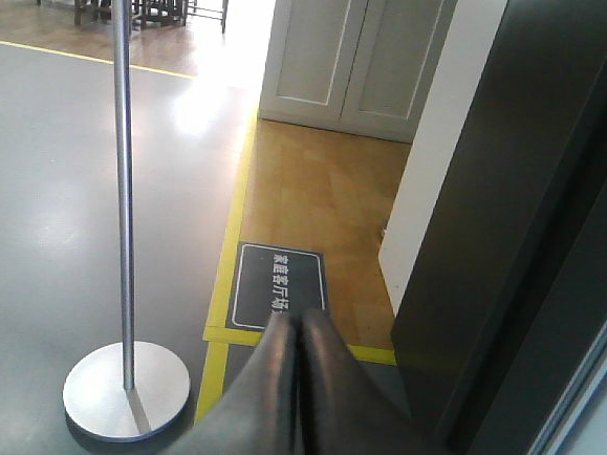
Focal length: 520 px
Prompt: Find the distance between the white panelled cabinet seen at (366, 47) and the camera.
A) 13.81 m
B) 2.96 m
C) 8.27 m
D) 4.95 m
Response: B) 2.96 m

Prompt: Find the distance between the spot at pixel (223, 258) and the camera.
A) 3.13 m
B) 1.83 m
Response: B) 1.83 m

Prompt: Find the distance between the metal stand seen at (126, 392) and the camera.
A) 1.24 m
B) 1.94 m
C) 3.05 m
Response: A) 1.24 m

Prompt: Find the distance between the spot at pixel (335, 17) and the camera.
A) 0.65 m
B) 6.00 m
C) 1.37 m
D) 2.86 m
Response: D) 2.86 m

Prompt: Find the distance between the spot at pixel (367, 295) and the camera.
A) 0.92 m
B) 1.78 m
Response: B) 1.78 m

